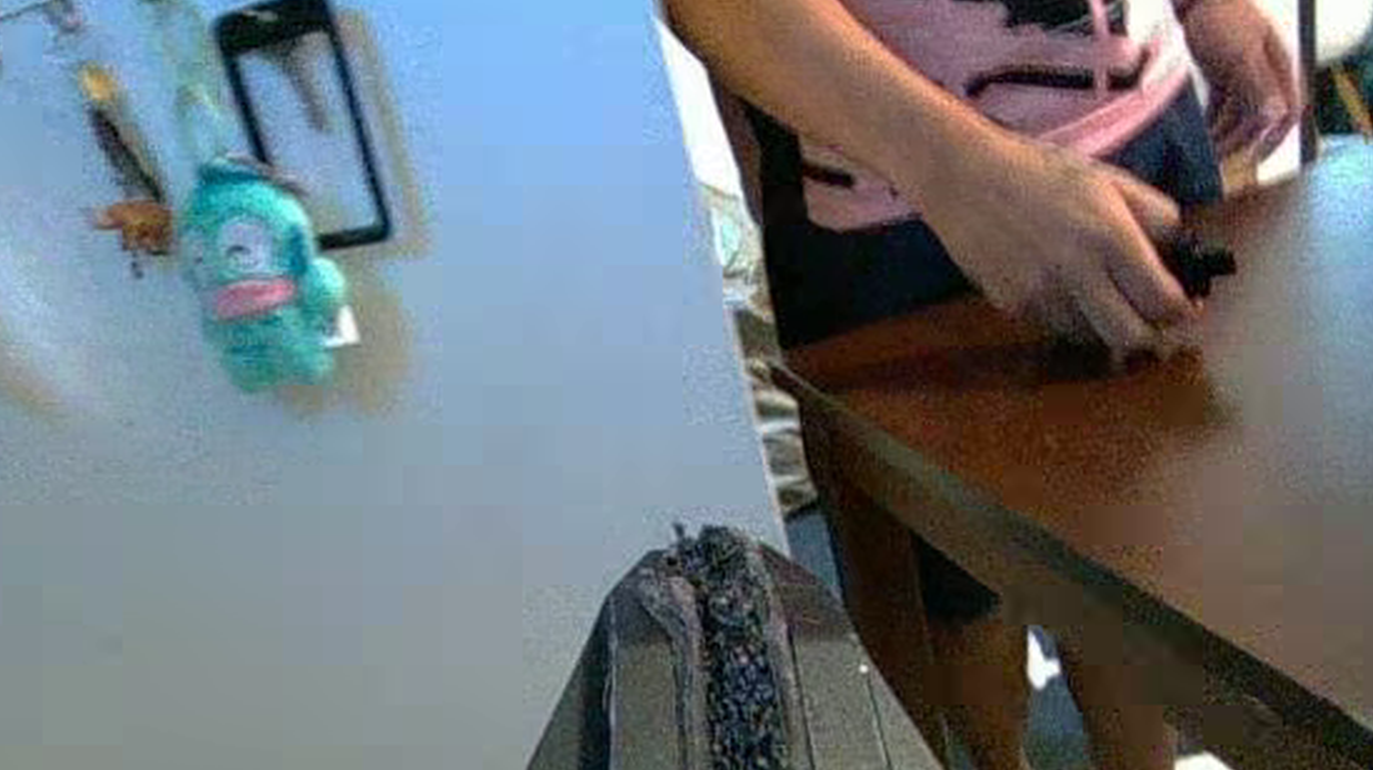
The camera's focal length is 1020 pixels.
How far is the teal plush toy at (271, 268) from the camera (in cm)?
45.2
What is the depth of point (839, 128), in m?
0.548
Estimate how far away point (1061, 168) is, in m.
0.503
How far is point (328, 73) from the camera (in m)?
0.451
